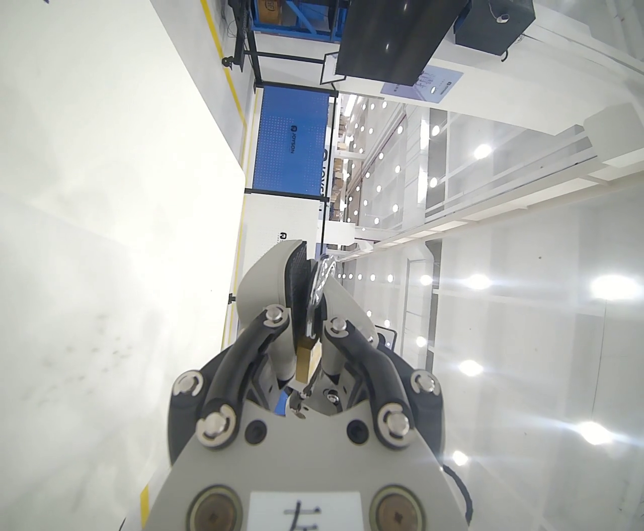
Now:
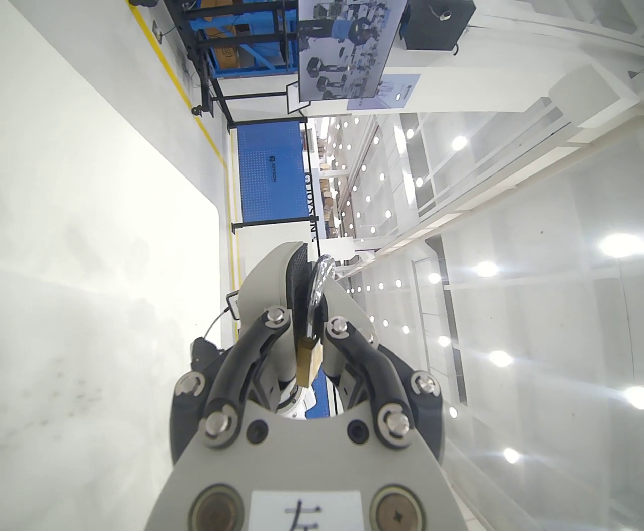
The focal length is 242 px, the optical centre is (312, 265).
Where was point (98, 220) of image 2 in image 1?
[152, 177]
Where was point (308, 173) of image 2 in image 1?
[326, 150]
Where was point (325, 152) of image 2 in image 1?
[346, 130]
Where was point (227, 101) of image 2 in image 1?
[259, 58]
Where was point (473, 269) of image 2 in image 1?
[465, 280]
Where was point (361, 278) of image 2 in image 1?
[355, 266]
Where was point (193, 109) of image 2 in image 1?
[224, 60]
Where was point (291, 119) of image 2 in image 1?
[321, 90]
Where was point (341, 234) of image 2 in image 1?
[344, 218]
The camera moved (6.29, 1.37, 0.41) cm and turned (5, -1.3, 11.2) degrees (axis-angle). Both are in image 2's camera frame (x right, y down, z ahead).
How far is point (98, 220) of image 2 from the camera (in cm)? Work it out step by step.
Match in image 1: (152, 177)
Lens distortion: too large to triangulate
Depth ≈ 26.9 cm
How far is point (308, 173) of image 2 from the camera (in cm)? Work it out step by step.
Match in image 1: (326, 150)
Lens distortion: small
Without the rotation = (326, 150) rotated by (-5, 1.3, -11.2) degrees = (311, 174)
Disparity in x = 311 − 308 = 3 px, too small to triangulate
Depth ≈ 326.5 cm
